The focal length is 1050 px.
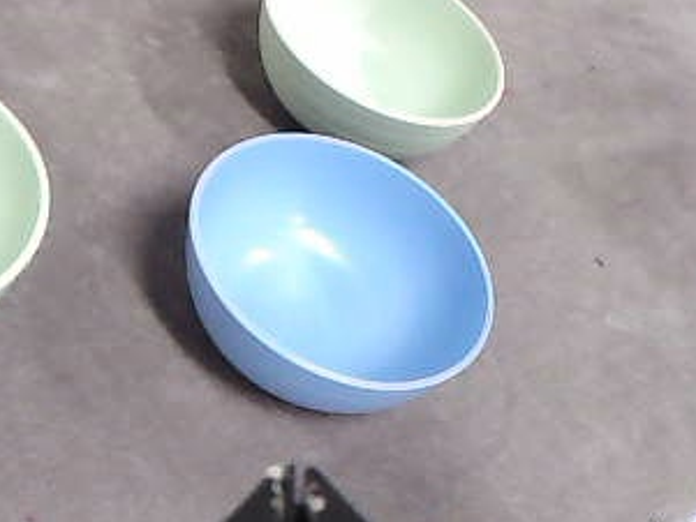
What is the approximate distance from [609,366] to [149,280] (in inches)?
9.52

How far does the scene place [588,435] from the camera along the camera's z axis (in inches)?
20.01

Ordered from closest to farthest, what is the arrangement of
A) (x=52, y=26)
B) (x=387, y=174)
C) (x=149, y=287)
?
(x=149, y=287)
(x=387, y=174)
(x=52, y=26)

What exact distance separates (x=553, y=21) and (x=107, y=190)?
0.40m

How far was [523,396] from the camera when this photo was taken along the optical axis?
0.51 m

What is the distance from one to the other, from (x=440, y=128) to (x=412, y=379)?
0.15 metres

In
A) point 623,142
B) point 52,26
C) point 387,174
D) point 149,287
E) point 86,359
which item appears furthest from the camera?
point 623,142

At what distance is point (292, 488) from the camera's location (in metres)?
0.12

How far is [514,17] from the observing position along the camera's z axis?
0.74 metres

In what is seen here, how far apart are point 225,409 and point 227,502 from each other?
4.3cm

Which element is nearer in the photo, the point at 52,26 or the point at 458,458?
the point at 458,458

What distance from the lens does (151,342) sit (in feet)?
1.45

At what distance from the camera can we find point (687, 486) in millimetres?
512

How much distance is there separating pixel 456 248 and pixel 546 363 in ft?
0.30

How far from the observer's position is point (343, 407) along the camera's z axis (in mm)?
425

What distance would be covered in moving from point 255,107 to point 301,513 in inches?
18.52

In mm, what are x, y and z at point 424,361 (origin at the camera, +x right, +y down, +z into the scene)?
(33, 43, 452)

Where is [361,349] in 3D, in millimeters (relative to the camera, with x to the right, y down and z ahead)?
(6, 40, 471)

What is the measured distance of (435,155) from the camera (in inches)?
23.85

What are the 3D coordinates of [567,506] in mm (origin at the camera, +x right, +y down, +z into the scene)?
(98, 111, 474)

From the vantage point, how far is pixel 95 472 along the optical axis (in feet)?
1.29

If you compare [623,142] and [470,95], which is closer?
[470,95]
